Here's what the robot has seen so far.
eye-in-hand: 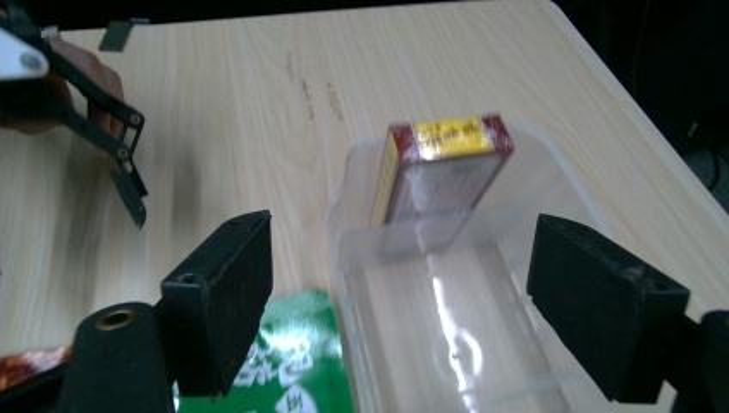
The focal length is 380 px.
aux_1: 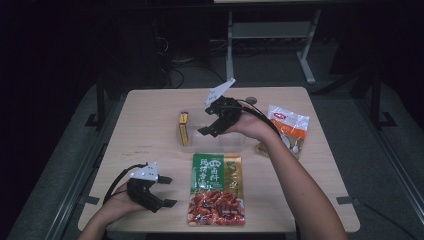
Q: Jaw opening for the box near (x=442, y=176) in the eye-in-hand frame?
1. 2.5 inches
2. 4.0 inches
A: 1
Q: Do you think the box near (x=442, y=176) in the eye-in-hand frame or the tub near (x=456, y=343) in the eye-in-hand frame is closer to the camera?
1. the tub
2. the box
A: 2
